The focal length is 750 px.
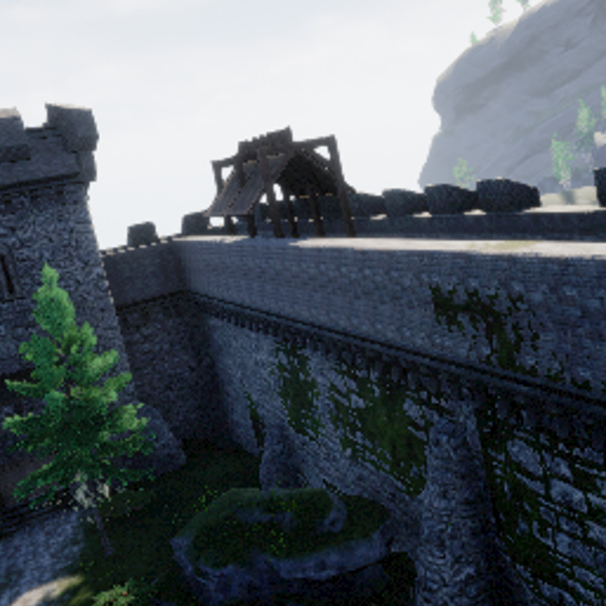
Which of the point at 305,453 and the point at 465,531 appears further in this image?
the point at 305,453

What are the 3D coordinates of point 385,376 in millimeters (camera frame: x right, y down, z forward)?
(2473, 2079, 21899)

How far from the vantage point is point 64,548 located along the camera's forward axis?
106ft

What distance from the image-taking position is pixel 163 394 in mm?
41217

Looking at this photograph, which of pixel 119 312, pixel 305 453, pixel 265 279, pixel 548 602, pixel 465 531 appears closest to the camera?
pixel 548 602

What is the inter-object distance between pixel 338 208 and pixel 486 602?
17558mm

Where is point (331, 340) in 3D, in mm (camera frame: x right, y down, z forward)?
(1032, 1158, 24354)

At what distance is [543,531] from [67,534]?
22.7 m

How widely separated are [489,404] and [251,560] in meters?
8.81

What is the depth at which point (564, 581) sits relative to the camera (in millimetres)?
16122

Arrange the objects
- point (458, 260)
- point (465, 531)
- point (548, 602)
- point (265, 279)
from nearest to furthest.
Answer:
point (458, 260) → point (548, 602) → point (465, 531) → point (265, 279)

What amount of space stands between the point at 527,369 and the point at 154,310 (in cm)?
2870

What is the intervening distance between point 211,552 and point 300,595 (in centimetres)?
328

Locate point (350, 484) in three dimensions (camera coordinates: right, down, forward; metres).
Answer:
(1.82, 6.27, 27.04)

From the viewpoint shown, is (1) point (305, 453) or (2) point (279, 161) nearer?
(2) point (279, 161)

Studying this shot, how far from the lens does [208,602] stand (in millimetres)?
22668

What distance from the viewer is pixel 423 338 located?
18.1 metres

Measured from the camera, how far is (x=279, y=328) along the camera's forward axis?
2923cm

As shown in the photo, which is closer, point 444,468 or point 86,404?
point 444,468

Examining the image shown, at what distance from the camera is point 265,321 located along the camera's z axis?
1178 inches

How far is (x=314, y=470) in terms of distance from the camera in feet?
99.4

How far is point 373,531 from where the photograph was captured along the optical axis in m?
21.8

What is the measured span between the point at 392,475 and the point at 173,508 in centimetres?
1296
